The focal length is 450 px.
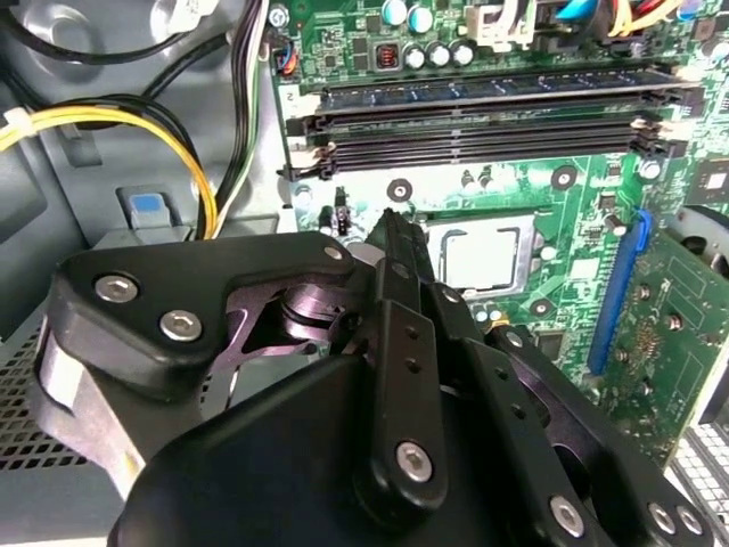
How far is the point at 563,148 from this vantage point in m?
0.19

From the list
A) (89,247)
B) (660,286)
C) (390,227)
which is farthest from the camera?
(89,247)

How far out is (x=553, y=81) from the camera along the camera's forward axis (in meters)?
0.17

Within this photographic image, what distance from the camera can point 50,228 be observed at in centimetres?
20.5

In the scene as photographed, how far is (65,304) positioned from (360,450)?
0.05 m

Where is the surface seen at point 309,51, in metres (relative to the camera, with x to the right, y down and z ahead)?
(-0.021, -0.084, 0.173)

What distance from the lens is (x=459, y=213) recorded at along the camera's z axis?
214 mm

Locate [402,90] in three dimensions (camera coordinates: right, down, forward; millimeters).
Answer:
(15, -66, 167)

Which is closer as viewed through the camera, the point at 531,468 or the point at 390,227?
the point at 531,468

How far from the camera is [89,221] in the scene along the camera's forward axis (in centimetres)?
22.0

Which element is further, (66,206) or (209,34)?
(66,206)

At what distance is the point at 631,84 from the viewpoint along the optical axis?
0.514 ft

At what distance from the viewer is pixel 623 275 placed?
0.22 metres

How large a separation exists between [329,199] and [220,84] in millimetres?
67

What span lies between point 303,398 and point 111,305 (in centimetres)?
3.4

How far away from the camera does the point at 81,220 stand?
0.22m

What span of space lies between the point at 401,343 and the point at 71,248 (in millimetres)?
200

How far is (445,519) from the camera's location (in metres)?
0.07

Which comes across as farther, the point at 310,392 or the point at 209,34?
the point at 209,34

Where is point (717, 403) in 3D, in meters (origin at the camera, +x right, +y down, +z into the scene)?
(0.148, 0.056, 0.187)

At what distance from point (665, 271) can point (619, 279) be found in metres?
0.03

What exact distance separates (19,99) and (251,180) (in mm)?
98

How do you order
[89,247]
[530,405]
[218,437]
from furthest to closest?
[89,247] → [530,405] → [218,437]
